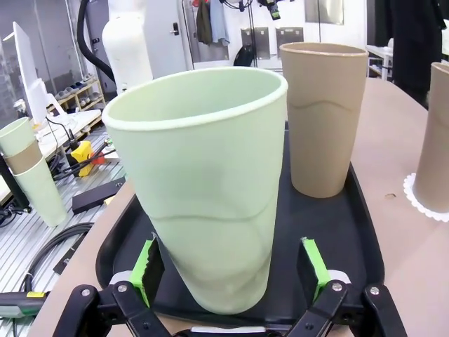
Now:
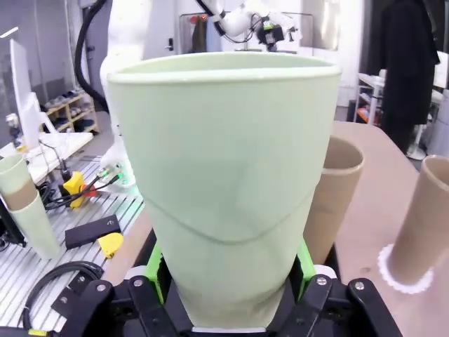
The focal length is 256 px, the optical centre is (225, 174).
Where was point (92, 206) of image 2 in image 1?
[100, 173]
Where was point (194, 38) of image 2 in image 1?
[198, 21]
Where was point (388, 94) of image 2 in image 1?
[396, 60]
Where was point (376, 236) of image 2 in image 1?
[397, 165]
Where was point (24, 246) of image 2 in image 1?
[29, 211]
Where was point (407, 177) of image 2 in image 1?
[422, 118]
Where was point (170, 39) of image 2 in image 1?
[175, 24]
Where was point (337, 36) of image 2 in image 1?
[342, 10]
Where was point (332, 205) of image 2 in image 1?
[342, 96]
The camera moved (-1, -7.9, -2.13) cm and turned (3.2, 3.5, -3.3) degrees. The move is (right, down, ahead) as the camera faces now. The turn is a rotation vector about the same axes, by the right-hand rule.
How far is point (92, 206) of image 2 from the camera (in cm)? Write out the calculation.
In image 1: (100, 173)
Lens distortion: too large to triangulate
Depth by eye ≈ 66.2 cm
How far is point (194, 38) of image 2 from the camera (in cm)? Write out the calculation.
In image 1: (198, 21)
Lens distortion: too large to triangulate
Depth by eye ≈ 318.2 cm
